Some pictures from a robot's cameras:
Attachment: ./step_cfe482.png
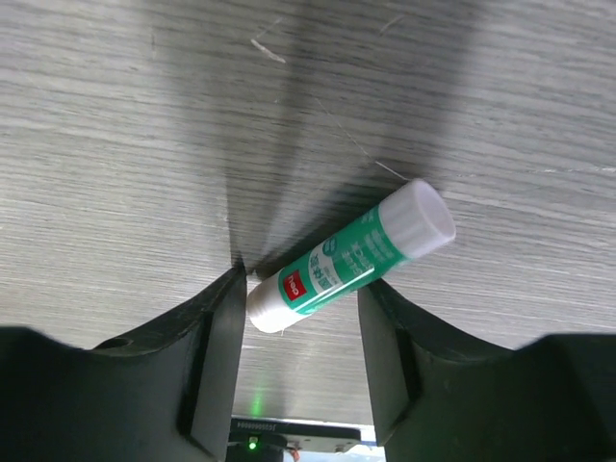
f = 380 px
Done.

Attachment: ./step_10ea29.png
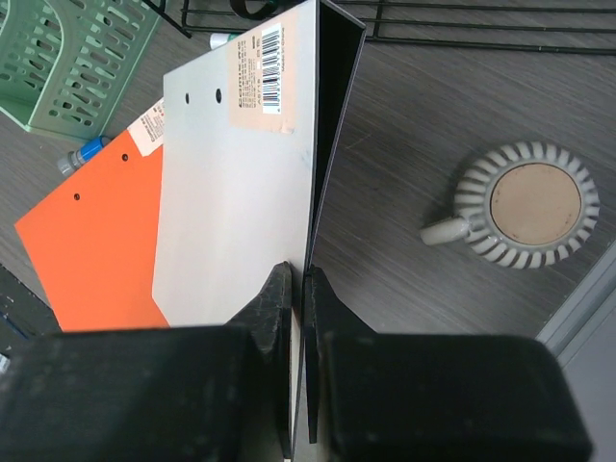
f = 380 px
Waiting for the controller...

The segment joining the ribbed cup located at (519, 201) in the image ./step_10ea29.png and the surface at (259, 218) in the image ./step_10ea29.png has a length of 204 mm.
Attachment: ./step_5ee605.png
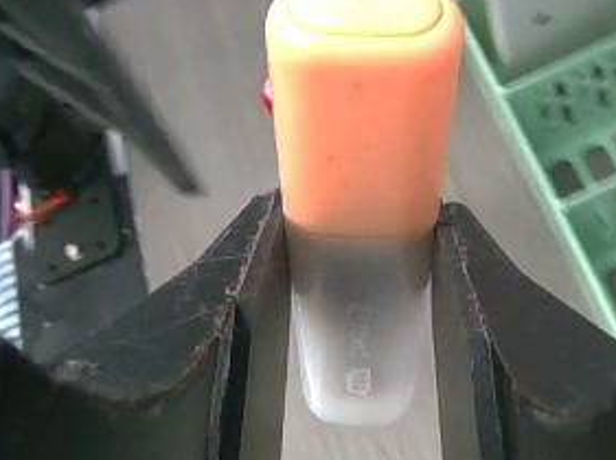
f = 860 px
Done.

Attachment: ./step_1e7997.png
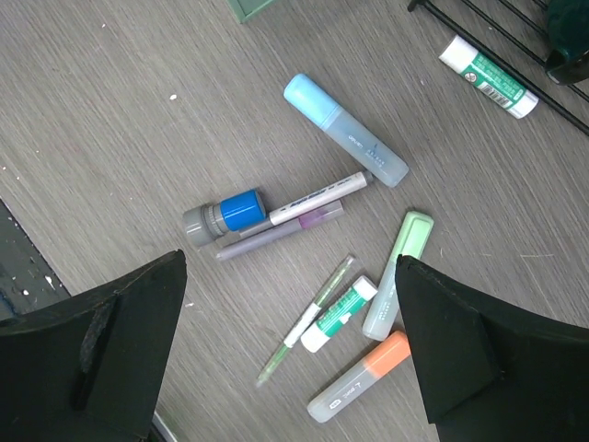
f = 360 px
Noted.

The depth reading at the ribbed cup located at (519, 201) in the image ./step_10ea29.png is 271 mm.
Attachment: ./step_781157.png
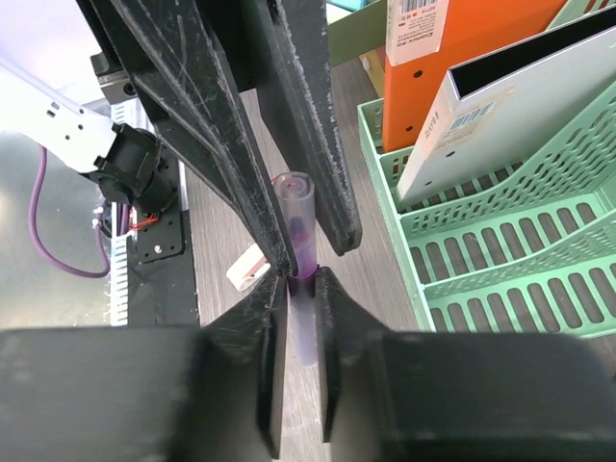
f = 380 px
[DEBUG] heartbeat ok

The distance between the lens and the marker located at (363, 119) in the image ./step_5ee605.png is 115 mm.
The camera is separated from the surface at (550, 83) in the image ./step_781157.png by 232 mm.
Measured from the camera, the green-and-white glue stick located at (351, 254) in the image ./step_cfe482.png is 116 mm away.
